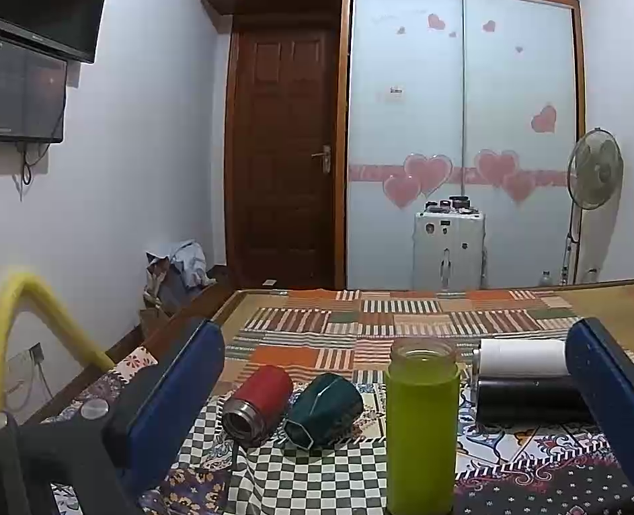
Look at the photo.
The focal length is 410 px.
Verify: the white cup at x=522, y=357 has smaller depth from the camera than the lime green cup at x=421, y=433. no
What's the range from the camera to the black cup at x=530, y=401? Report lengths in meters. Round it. 0.43
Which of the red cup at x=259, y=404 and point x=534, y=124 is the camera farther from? point x=534, y=124
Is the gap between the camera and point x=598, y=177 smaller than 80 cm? no
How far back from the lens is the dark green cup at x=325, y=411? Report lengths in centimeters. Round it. 44
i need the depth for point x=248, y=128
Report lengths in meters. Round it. 2.94
